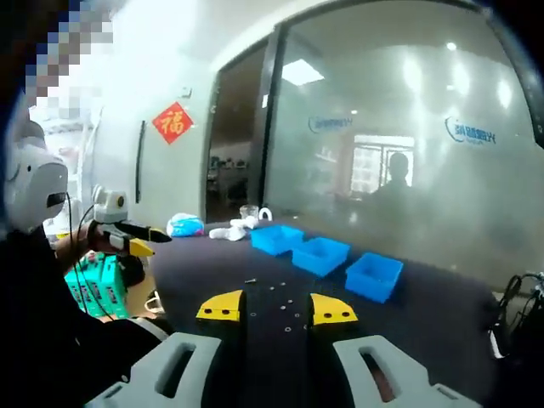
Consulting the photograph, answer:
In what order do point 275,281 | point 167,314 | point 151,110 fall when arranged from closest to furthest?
point 167,314
point 275,281
point 151,110

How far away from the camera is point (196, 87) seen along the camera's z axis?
1412 mm

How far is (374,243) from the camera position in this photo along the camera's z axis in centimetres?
66.2

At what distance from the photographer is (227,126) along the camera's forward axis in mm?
1465

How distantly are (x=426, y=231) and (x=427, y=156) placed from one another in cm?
27.7

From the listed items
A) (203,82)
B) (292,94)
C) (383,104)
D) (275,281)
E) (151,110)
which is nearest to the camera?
(275,281)

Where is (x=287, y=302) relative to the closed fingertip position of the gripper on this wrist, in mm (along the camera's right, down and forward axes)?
(2, 131, 204)

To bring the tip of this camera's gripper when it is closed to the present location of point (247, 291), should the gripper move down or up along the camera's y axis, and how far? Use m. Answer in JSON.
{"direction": "down", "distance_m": 0.118}

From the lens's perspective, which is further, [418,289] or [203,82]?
[203,82]

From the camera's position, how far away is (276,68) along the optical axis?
92.4cm

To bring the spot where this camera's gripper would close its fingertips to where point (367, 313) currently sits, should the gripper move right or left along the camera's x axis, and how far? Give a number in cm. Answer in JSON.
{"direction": "right", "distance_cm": 16.3}

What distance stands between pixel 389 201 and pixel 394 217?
66mm

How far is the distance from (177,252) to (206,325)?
50.6 cm

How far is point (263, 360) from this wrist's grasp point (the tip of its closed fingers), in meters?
0.168

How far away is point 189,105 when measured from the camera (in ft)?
4.680

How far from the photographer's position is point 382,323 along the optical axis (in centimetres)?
25.5

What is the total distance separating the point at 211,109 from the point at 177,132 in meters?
0.436

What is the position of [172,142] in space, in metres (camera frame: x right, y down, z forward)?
(-1.060, -0.658, 1.435)

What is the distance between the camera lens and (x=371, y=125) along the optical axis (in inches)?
24.42

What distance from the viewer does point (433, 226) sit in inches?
19.02

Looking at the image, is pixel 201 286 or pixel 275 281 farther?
pixel 275 281

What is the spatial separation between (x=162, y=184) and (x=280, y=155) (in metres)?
1.247

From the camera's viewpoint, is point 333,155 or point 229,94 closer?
point 333,155

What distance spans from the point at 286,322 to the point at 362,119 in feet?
2.519

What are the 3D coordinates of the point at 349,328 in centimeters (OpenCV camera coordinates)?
(3.1, 5.4, 6.5)

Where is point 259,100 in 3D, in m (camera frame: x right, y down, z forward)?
(-0.139, -0.706, 1.008)

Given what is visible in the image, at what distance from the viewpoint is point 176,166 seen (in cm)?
152.6
